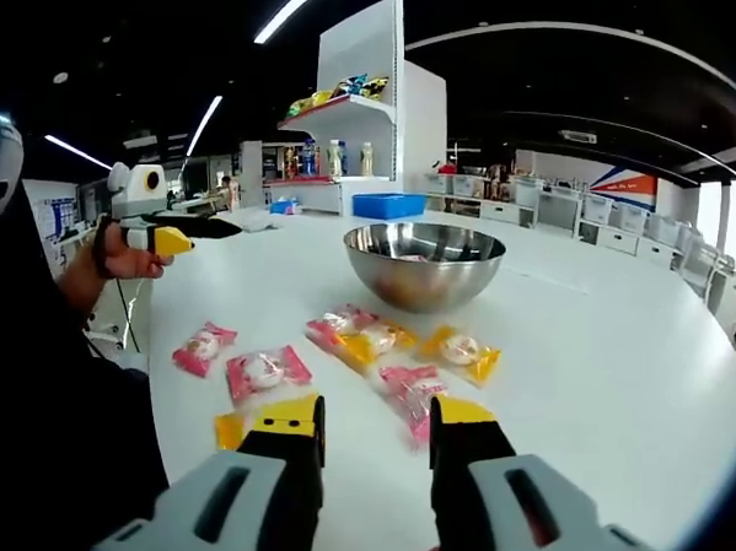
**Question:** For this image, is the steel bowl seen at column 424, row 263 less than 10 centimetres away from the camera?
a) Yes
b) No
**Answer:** b

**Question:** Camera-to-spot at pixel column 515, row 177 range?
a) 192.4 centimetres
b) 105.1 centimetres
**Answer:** a

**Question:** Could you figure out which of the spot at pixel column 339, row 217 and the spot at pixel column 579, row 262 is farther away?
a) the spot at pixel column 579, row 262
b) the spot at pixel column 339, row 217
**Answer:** b

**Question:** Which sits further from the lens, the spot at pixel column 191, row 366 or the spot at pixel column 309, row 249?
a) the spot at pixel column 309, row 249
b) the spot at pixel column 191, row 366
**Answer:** a

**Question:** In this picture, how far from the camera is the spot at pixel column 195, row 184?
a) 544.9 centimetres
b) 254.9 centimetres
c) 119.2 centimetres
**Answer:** a

